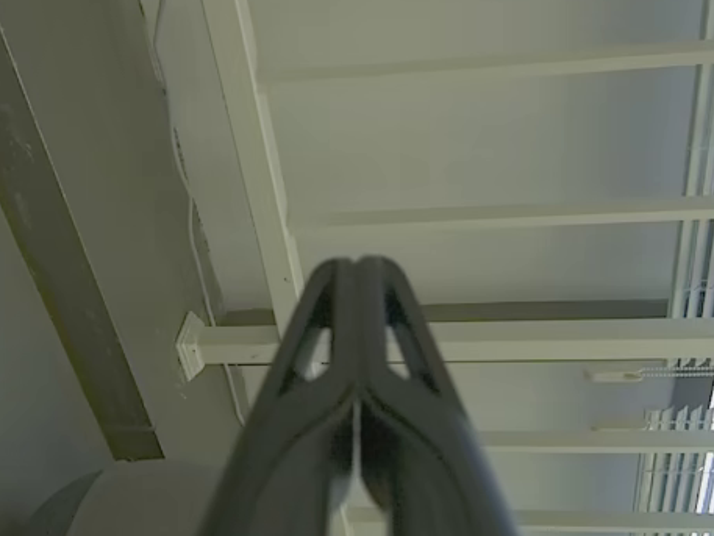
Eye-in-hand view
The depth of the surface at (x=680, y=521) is 50.3 inches.
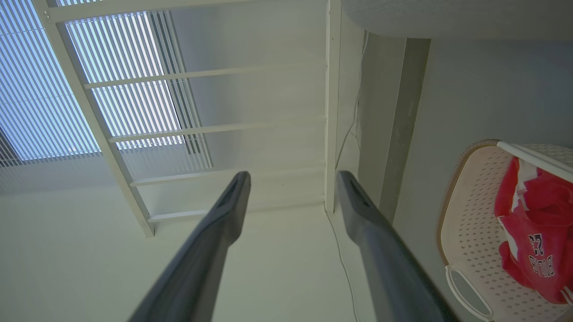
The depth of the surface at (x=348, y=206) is 3.4 inches.
